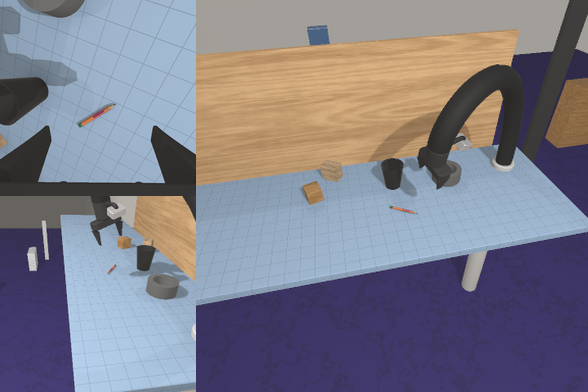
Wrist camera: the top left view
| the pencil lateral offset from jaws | 9 millimetres to the left. |
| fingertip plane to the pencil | 155 millimetres. |
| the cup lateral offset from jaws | 134 millimetres to the left. |
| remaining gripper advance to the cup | 122 millimetres. |
